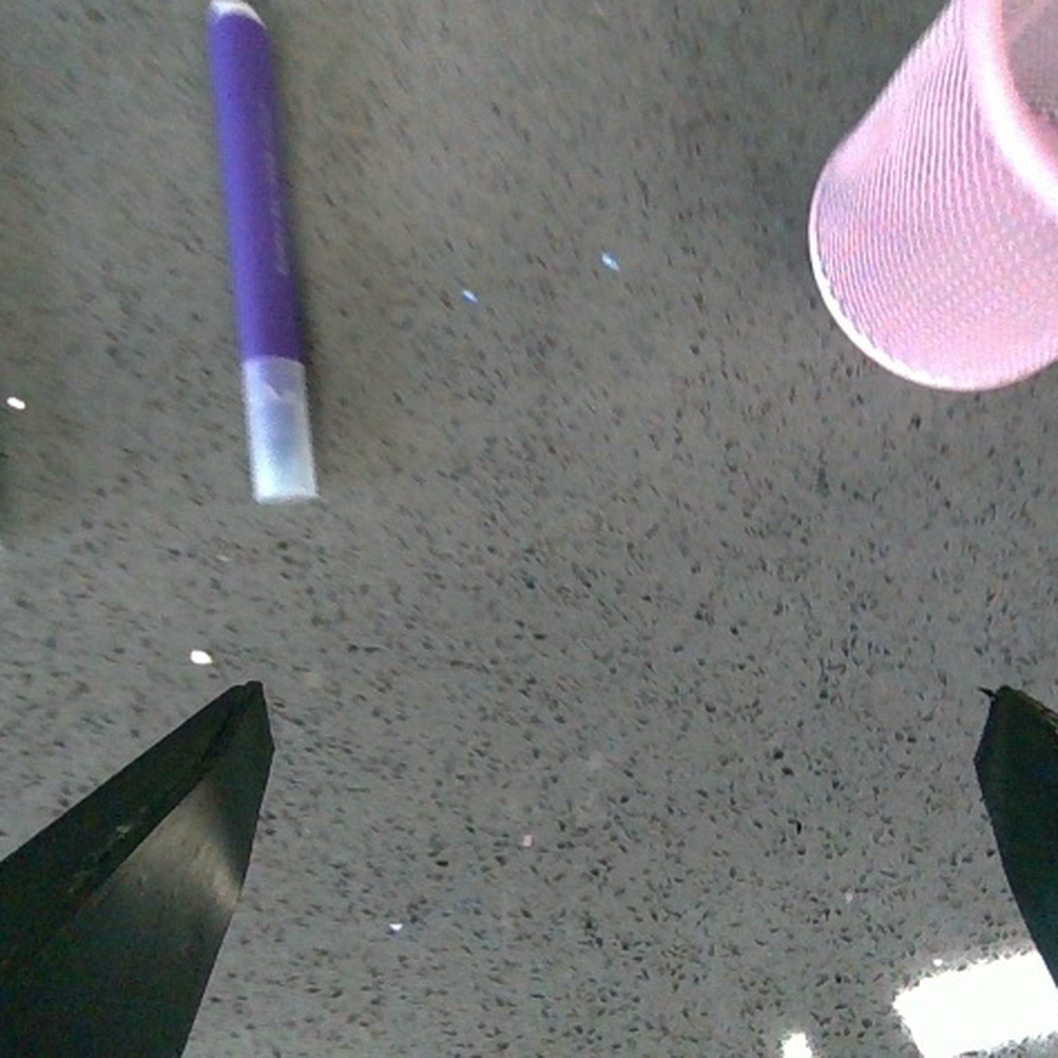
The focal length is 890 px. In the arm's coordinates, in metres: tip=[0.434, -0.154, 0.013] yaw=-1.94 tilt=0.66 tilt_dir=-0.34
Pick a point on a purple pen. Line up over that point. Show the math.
Purple pen: pixel (246, 99)
Where the gripper would land: (572, 686)
Offset right in the picture ≈ -0.085 m
Offset up in the picture ≈ 0.144 m
Picture right, in the arm's axes = (cos(yaw), sin(yaw)) = (cos(-1.94), sin(-1.94)) = (-0.361, -0.933)
Picture up, in the arm's axes = (-sin(yaw), cos(yaw)) = (0.933, -0.361)
Move = offset right × picture right + offset up × picture up = -0.085 × (-0.361, -0.933) + 0.144 × (0.933, -0.361) = (0.165, 0.027) m
Target = tip + move = (0.434, -0.154) + (0.165, 0.027) = (0.599, -0.127) m
Length of the move = √(0.165² + 0.027²) = 0.167 m
Lined up to begin with (within 0.02 m)? 0.167 ≥ 0.02, so no
